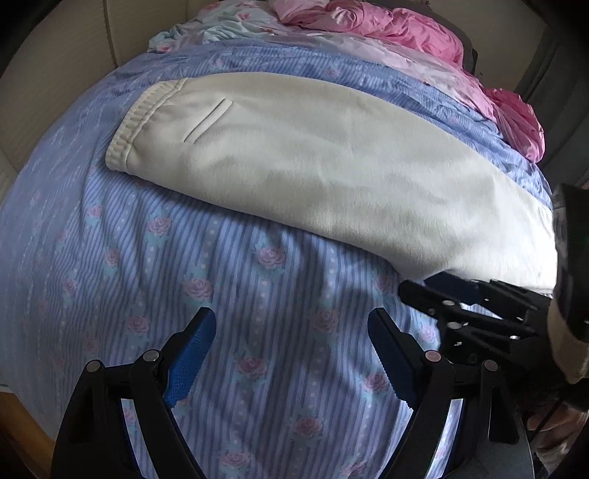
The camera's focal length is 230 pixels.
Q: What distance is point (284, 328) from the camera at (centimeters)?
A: 16.3 cm
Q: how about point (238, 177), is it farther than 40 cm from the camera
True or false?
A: false
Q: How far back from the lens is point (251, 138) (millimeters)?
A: 198 mm
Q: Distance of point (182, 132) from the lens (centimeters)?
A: 17.8 cm
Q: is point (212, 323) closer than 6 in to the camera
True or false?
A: true
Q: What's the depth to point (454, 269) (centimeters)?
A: 16.9 cm
